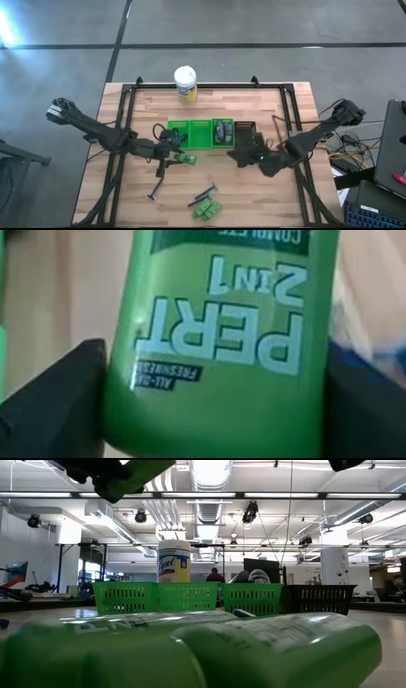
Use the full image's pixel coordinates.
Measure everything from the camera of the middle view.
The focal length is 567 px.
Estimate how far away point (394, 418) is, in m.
0.074
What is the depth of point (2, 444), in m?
0.067
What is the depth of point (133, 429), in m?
0.089
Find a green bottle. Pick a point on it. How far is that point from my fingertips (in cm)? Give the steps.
Where the fingertips would meet: at (203, 368), depth ≈ 11.0 cm
Green bottle: at (234, 248), depth ≈ 9.2 cm
Ahead = object depth − fingertip depth = 9.2 − 11.0 = -1.8 cm
Right of the fingertips ≈ 0.3 cm
Down from the fingertips ≈ -2.2 cm
Distance = √(ahead² + right² + down²) = √((-1.8)² + 0.3² + (-2.2)²) = 2.9 cm
